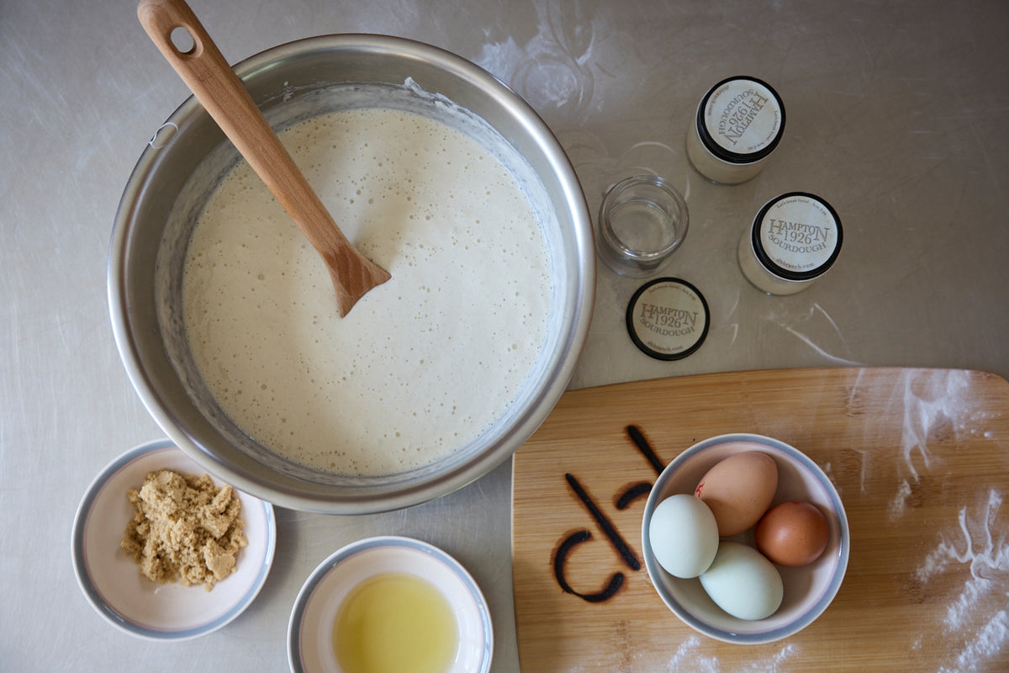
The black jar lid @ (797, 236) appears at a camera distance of 570 millimeters.
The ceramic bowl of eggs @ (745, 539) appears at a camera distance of 551 millimeters.
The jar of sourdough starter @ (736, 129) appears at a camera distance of 576 millimeters.
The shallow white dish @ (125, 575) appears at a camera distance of 568 millimeters.
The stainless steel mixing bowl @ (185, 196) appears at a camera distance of 523 millimeters.
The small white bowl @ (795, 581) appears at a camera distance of 535 millimeters.
